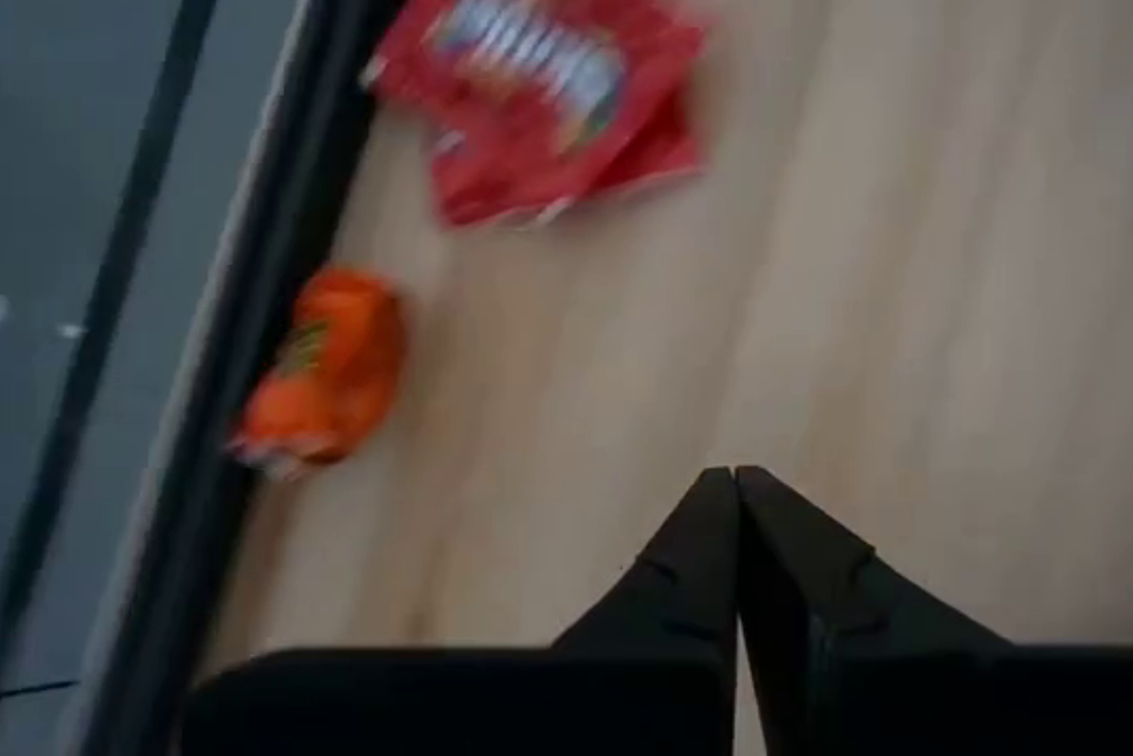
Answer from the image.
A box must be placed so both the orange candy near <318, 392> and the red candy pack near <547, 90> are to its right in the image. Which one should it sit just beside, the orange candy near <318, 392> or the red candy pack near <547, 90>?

the orange candy

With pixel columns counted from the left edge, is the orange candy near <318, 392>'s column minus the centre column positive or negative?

negative

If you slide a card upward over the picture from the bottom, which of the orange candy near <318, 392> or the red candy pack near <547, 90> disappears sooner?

the orange candy

